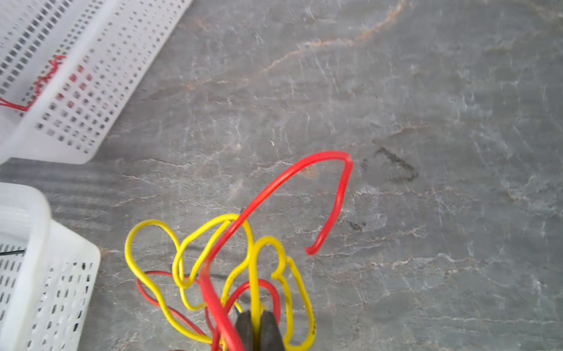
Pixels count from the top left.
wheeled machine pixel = no wheeled machine visible
tabletop pixel = [442, 75]
the spot at [26, 10] depth estimate = 33.8 centimetres
